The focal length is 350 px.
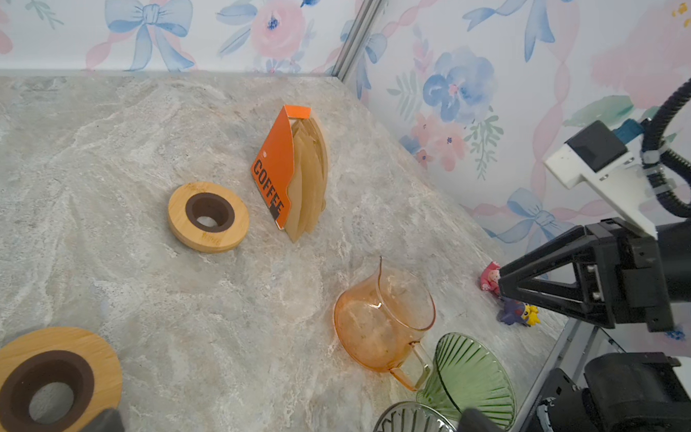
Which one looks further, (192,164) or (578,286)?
(192,164)

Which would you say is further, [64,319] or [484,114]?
[484,114]

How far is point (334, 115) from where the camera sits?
77.6 cm

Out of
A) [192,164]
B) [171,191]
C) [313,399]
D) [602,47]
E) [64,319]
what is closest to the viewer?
[64,319]

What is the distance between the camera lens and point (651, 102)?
0.620 m

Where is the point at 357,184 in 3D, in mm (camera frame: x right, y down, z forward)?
(16, -52, 650)

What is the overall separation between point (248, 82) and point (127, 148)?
0.319 metres

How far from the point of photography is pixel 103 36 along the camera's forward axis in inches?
19.84

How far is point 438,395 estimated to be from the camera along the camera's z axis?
37.0 cm

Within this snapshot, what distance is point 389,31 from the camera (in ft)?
2.842

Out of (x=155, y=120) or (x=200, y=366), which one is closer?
(x=200, y=366)

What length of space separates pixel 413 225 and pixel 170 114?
1.486ft

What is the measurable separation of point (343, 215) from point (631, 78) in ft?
1.623

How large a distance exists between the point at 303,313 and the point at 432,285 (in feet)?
0.794

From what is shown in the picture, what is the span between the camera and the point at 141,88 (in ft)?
1.727

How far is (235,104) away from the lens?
0.623 metres

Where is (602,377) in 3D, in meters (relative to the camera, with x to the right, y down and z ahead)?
(0.281, 0.169, 0.429)

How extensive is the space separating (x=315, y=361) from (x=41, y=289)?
0.286m

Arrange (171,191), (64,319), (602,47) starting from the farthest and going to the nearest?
(602,47) → (171,191) → (64,319)

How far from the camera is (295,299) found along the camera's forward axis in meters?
0.425

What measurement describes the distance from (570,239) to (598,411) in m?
0.234

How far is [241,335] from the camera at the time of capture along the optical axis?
0.360 meters

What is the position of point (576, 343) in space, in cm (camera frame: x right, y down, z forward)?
(39.1, 20.8, 66.0)
